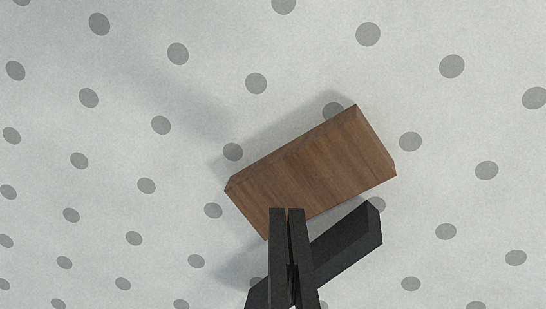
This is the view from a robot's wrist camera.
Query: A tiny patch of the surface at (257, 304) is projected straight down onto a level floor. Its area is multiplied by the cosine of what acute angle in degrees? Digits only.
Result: 90
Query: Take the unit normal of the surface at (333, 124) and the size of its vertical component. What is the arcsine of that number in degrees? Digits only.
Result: 1
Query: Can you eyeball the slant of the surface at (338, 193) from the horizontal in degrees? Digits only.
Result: 0
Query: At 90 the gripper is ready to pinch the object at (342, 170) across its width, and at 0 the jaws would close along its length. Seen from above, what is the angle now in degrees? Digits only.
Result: 38
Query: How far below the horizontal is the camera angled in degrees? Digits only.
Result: 62
